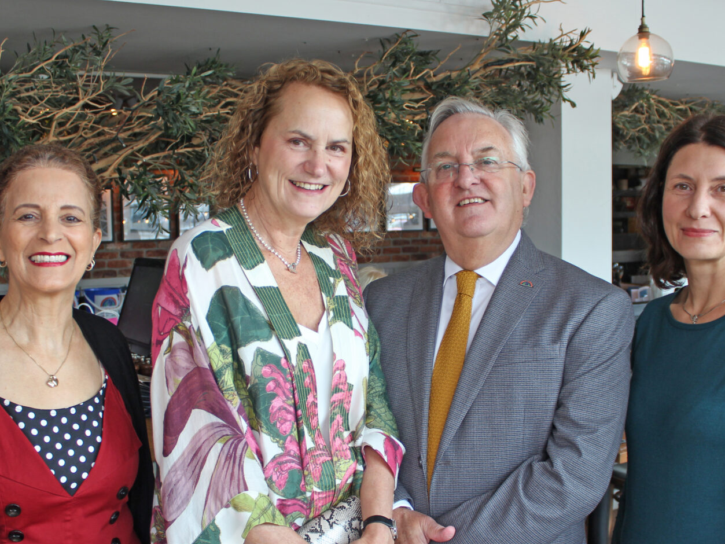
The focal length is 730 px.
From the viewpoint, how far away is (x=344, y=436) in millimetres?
1555

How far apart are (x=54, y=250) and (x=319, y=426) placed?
2.15 ft

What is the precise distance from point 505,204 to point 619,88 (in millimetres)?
4152

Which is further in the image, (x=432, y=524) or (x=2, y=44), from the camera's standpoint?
(x=2, y=44)

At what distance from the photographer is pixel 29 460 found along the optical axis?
143 cm

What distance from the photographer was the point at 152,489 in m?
1.69

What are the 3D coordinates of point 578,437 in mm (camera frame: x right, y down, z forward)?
(459, 352, 1540)

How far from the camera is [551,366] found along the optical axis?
1.59 metres

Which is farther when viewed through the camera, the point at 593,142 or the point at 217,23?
the point at 593,142

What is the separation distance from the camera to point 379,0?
155 inches

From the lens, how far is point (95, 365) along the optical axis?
162cm

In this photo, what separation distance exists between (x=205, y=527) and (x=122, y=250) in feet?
19.7

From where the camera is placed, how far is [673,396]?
1580 millimetres

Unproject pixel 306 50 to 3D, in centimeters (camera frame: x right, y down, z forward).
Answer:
(-35, -137, 457)

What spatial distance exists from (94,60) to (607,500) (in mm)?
3236

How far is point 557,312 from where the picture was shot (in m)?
1.63

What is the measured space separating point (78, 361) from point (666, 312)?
4.44 ft

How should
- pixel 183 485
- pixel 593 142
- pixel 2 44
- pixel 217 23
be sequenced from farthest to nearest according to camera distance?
pixel 593 142 > pixel 217 23 > pixel 2 44 > pixel 183 485

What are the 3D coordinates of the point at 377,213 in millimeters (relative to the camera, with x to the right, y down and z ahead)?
(40, -153, 1936)

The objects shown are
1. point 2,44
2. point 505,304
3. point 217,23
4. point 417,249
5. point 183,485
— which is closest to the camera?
point 183,485

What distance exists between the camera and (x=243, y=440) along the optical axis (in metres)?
1.39

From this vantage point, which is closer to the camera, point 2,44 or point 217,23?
point 2,44

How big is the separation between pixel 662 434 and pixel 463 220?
0.65 metres
